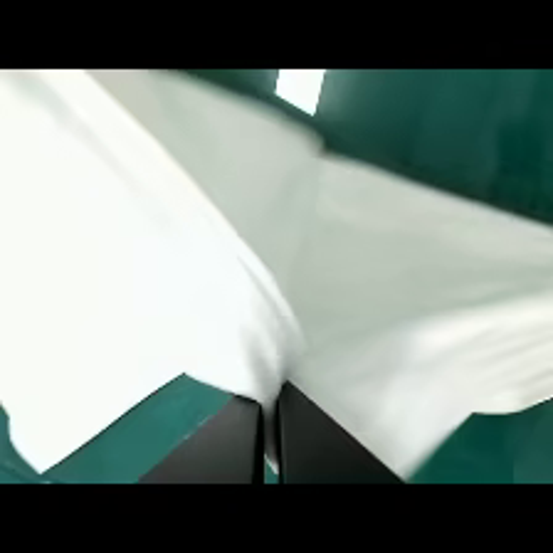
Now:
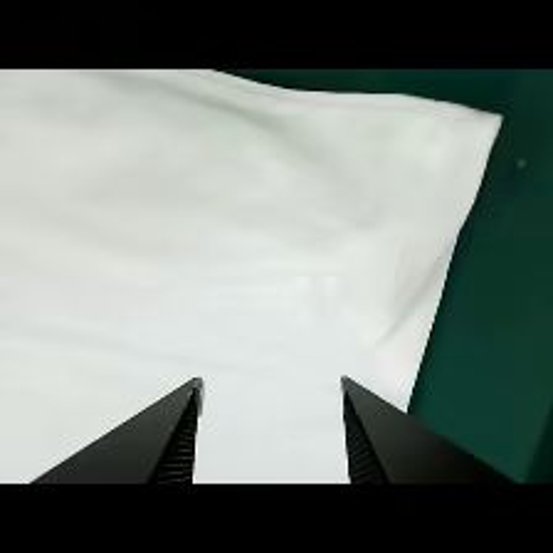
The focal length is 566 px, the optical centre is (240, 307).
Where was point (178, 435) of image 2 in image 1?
on the gripper
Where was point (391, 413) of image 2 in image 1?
on the gripper
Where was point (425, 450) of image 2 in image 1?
on the gripper
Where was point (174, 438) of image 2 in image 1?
on the gripper
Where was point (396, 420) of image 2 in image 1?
on the gripper
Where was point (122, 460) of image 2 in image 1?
on the gripper
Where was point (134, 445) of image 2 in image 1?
on the gripper
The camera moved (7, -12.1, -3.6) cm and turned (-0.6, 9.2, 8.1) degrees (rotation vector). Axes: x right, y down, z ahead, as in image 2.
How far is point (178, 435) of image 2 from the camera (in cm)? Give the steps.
Match in image 1: it moves with the camera, so can't triangulate
Estimated depth ≈ 13.4 cm
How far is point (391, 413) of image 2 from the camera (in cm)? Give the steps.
Match in image 1: it moves with the camera, so can't triangulate
Estimated depth ≈ 14.1 cm
